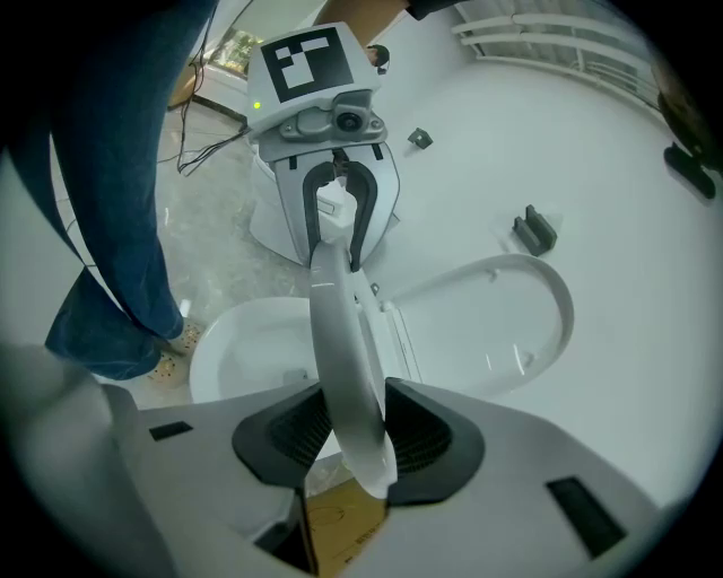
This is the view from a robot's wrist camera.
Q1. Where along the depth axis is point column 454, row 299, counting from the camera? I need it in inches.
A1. 18.7 inches.

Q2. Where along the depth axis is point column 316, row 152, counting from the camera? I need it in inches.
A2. 4.2 inches.

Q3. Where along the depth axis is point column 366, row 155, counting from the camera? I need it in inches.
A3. 4.4 inches.

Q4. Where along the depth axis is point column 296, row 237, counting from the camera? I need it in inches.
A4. 5.2 inches.

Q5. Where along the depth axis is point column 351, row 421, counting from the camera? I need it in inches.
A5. 3.2 inches.

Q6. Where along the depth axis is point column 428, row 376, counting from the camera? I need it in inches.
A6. 17.8 inches.

